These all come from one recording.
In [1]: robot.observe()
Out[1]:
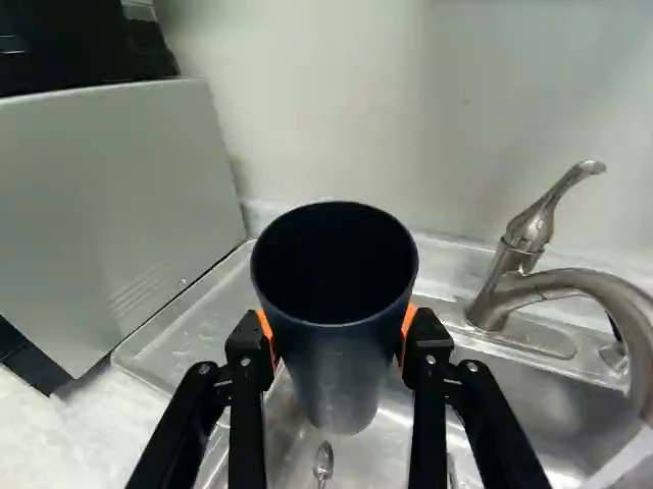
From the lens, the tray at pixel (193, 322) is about 39.9 centimetres away.
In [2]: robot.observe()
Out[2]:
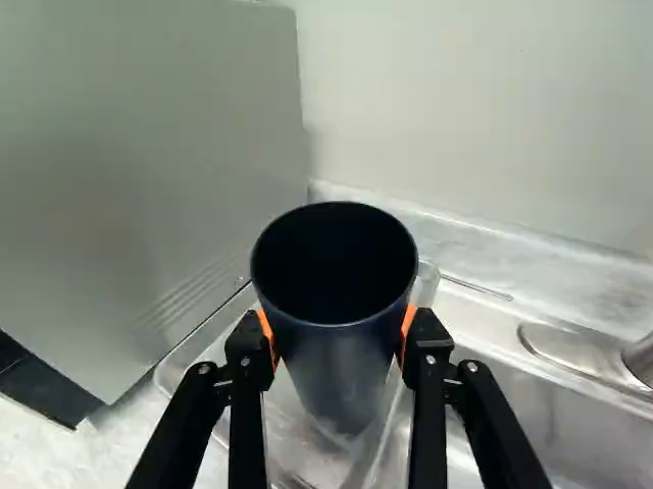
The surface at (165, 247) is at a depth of 22.4 centimetres.
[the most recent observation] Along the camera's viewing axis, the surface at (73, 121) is 14.4 centimetres out.
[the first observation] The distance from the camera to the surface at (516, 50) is 28.6 centimetres.
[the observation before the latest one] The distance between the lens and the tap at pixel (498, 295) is 32.5 centimetres.
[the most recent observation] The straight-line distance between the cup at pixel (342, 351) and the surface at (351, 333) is 1.4 centimetres.
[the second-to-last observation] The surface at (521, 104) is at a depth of 31.3 centimetres.
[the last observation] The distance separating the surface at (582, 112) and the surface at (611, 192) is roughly 10.1 centimetres.
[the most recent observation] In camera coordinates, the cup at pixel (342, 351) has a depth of 10.4 centimetres.
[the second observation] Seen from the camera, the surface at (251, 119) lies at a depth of 26.2 centimetres.
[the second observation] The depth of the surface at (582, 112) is 25.1 centimetres.
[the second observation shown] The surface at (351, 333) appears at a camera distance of 9.5 centimetres.
